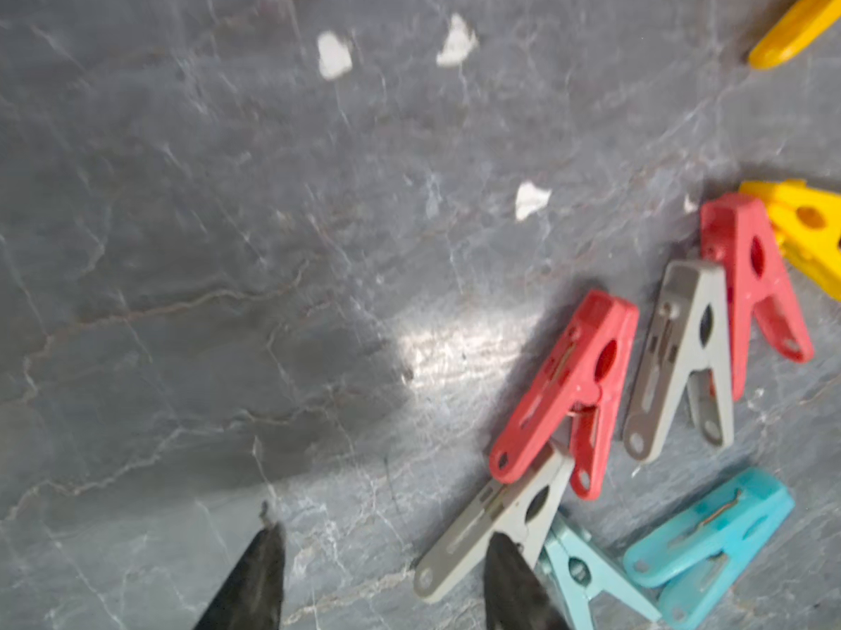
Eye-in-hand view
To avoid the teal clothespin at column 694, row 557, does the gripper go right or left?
Left.
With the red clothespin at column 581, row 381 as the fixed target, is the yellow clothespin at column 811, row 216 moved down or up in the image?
Down.
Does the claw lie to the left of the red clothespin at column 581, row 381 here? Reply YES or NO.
YES.
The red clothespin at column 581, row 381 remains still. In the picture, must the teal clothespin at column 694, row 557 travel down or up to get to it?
Up.
